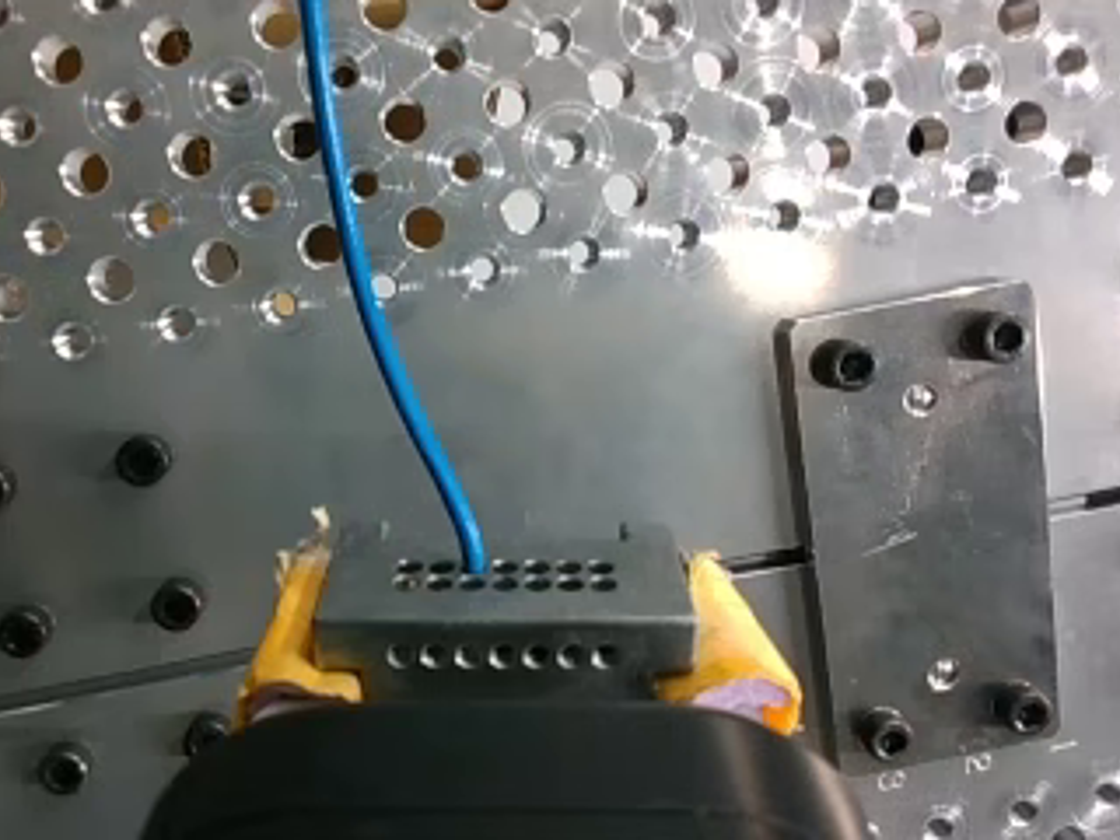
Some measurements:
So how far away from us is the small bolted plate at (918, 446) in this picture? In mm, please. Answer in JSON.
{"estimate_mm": 215}
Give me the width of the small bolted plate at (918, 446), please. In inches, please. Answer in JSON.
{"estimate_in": 2.0}
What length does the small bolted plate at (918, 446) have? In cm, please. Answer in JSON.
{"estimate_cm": 9.9}
